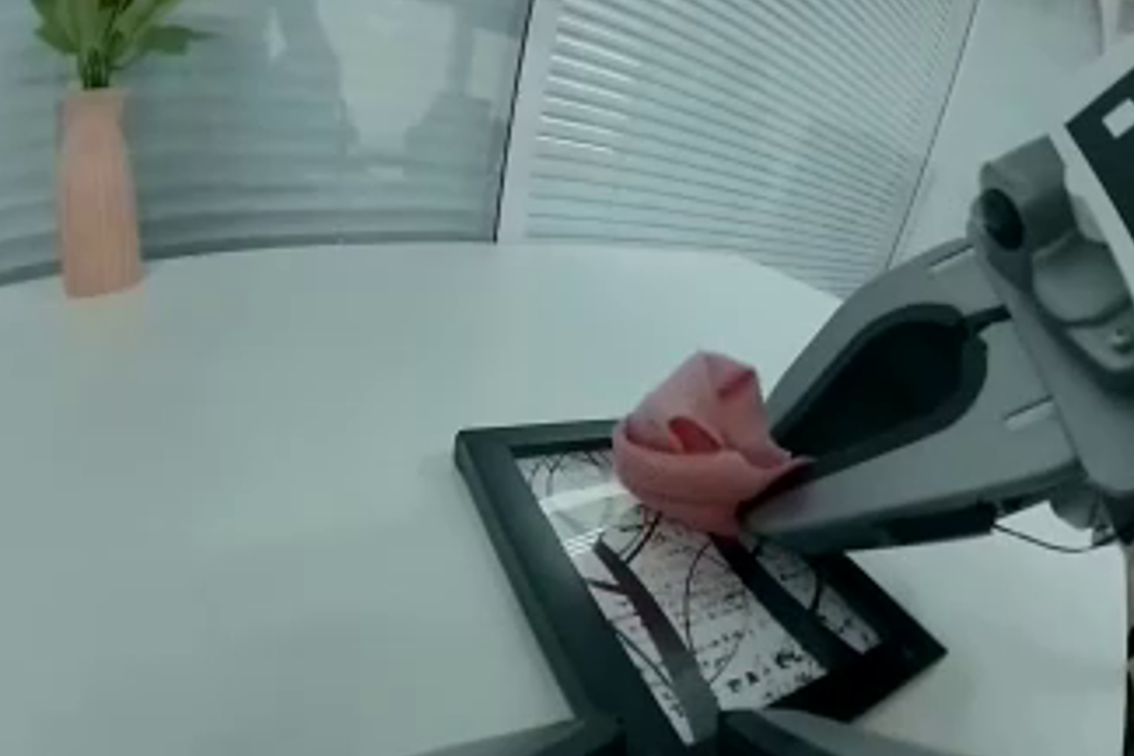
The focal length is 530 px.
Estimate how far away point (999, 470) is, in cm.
11.6
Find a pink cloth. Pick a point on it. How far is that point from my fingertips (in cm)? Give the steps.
Where the fingertips would meet: at (683, 679), depth ~ 11.0 cm
Pink cloth: at (698, 449), depth ~ 15.5 cm
Forward = object depth - fingertip depth = 15.5 - 11.0 = 4.5 cm
Right of the fingertips ~ 0.7 cm
Down from the fingertips ~ -5.0 cm
Total distance = sqrt(forward**2 + right**2 + down**2) = sqrt(4.5**2 + 0.7**2 + (-5.0)**2) = 6.8 cm
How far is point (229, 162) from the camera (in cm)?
33.3
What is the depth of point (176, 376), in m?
0.197
